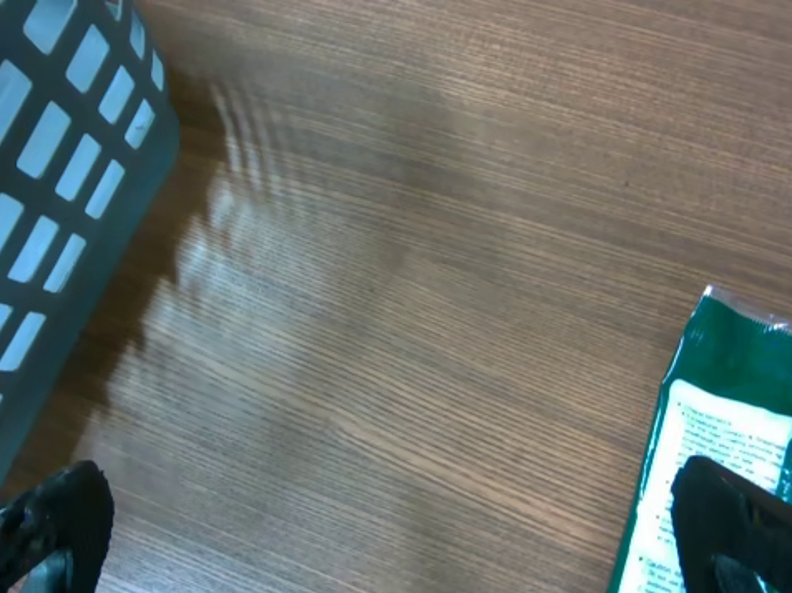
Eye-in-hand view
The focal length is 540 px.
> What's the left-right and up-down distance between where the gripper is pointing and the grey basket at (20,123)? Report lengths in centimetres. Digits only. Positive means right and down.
-12.6, -4.6
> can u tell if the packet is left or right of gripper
right
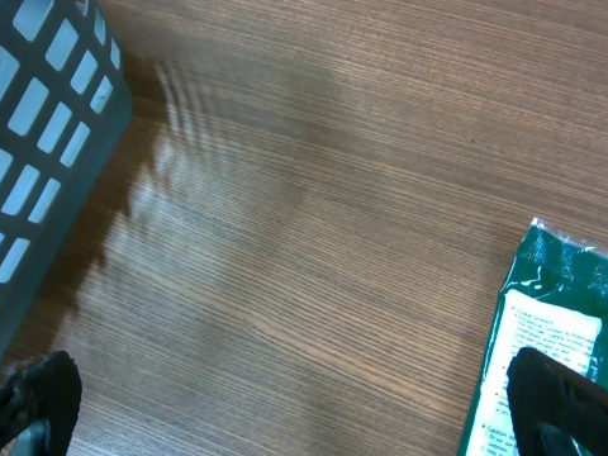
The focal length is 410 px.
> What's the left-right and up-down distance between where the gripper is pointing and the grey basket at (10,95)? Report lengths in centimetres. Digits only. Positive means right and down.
-12.6, -4.6
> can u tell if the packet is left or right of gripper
right
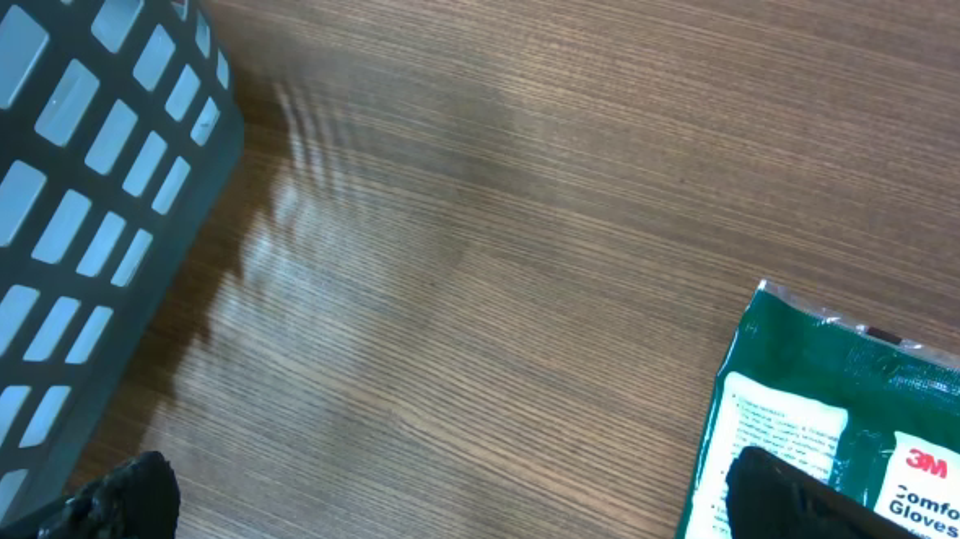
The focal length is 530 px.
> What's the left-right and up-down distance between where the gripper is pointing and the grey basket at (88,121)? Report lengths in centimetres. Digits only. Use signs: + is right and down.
-12.6, -4.6
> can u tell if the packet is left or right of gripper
right
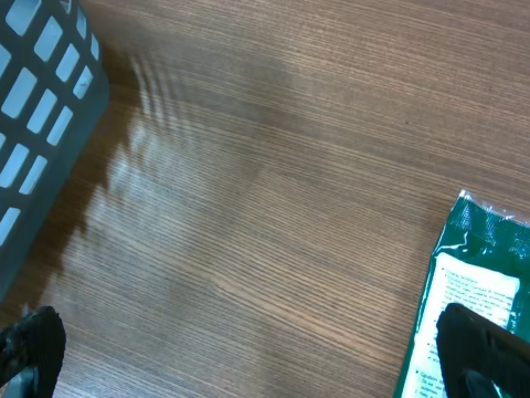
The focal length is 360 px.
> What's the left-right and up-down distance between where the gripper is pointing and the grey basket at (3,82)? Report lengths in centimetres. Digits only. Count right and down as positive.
-12.6, -4.6
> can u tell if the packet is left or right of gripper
right
